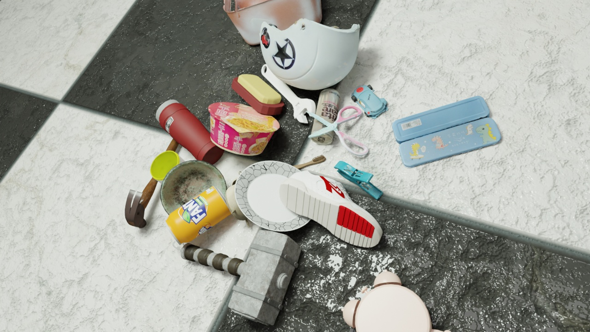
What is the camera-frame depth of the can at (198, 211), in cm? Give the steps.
Opposite edges: (171, 233), (224, 198)
Physical span parallel to the image plane ≈ 14.5 cm
Span in the image = √((224 − 171)² + (233 − 198)²) = 64 px
Focal length ≈ 420 px
Depth = focal length × physical span / span in the image = 420 × 14.5 / 64 = 95.2 cm
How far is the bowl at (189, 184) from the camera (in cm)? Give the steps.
Opposite edges: (159, 195), (224, 177)
Physical span parallel to the image plane ≈ 16.2 cm
Span in the image = √((224 − 159)² + (195 − 177)²) = 67 px
Depth = focal length × physical span / span in the image = 420 × 16.2 / 67 = 101.6 cm
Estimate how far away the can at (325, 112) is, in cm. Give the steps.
Opposite edges: (330, 88), (321, 144)
Physical span parallel to the image plane ≈ 14.0 cm
Span in the image = √((330 − 321)² + (144 − 88)²) = 57 px
Depth = focal length × physical span / span in the image = 420 × 14.0 / 57 = 103.2 cm
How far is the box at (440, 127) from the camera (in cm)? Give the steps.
Opposite edges: (399, 150), (495, 122)
Physical span parallel to the image plane ≈ 22.0 cm
Span in the image = √((495 − 399)² + (150 − 122)²) = 100 px
Depth = focal length × physical span / span in the image = 420 × 22.0 / 100 = 92.4 cm
